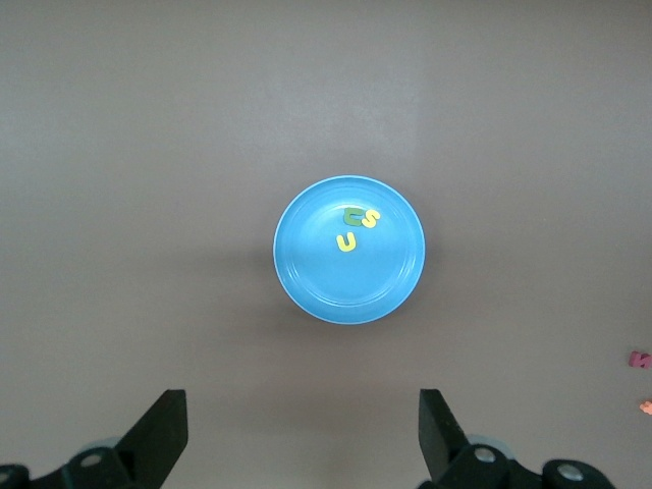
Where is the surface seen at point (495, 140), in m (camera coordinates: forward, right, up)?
(0.511, 0.217, 0.142)

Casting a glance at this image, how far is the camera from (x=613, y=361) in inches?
22.26

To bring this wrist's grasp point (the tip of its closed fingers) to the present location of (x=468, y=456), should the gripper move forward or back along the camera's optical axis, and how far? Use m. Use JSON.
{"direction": "back", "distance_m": 0.060}

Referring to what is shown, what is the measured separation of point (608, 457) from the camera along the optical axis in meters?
0.591

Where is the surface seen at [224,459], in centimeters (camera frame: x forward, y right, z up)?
(59.0, -15.7, -31.8)

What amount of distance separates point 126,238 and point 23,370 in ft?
0.833

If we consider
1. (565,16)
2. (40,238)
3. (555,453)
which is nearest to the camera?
(565,16)

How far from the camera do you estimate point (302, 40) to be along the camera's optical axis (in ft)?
1.607

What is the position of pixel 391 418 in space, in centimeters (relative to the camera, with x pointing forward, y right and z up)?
(57.9, 9.2, -24.9)

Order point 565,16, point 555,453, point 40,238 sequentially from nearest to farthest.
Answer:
1. point 565,16
2. point 40,238
3. point 555,453

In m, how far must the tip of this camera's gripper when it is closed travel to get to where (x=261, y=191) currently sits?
0.392

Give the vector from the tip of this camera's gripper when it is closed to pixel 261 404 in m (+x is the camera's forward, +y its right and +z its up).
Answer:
(0.410, -0.089, -0.166)

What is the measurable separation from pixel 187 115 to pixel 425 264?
0.369 m

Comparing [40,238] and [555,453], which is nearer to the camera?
[40,238]

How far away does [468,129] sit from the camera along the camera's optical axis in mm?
509

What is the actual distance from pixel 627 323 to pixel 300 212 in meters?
0.488

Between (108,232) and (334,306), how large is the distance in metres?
0.322

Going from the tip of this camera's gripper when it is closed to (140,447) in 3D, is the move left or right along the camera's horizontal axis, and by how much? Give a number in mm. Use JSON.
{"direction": "left", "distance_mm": 45}

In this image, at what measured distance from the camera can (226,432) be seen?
58.2 cm

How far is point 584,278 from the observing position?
0.544m

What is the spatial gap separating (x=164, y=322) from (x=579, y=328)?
587 mm

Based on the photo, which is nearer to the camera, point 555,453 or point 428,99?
point 428,99

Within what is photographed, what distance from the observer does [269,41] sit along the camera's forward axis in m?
0.490

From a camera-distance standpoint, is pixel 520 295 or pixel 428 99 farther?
pixel 520 295

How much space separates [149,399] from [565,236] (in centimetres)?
63.2

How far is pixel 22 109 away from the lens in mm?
503

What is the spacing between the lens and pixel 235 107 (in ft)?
1.653
